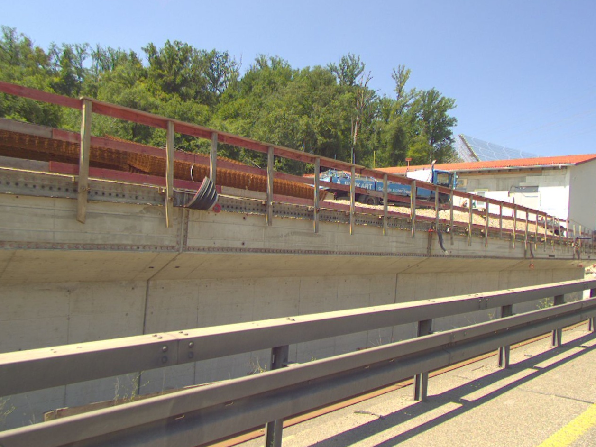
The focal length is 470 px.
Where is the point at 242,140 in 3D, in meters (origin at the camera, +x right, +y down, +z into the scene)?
(-1.19, -1.71, 10.05)

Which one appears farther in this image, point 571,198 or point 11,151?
point 571,198

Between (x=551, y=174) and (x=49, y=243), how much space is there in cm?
3326

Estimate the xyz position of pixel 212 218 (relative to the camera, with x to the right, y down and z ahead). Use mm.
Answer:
(-1774, -93, 9615)

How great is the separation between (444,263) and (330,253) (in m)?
7.60

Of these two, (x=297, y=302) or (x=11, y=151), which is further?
(x=297, y=302)

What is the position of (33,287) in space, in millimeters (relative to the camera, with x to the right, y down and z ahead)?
(-4749, 1097, 8053)

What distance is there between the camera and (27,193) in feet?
22.7

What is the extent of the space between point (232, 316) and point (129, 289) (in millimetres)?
2883

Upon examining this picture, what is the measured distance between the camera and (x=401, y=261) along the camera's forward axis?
52.0 ft

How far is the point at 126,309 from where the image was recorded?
30.7 ft

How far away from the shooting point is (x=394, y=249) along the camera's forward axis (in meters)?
14.7

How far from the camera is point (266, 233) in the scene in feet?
35.1

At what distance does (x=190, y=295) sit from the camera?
34.5 ft

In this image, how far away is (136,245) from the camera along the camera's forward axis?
836cm

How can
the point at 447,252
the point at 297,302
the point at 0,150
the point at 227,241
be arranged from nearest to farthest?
1. the point at 0,150
2. the point at 227,241
3. the point at 297,302
4. the point at 447,252

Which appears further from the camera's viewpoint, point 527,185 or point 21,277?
point 527,185

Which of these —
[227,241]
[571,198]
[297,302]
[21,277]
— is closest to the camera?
[21,277]

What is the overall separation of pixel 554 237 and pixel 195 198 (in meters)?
24.7

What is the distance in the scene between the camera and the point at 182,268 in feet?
32.3

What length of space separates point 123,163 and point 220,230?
270cm

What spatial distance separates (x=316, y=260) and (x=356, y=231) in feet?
5.22

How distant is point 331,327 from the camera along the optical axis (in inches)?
563
